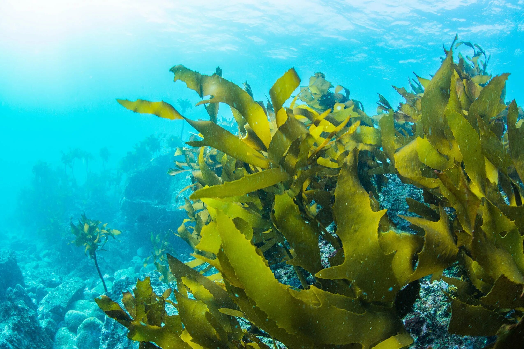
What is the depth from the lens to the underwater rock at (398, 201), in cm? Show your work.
Edges: (397, 175), (397, 228)
True size parallel to the image plane ≈ 21.5 cm
Size in the image = 228 - 175 = 53 px
Focal length ≈ 250 px
Distance = focal length × true size / size in the image = 250 × 21.5 / 53 = 101.4 cm
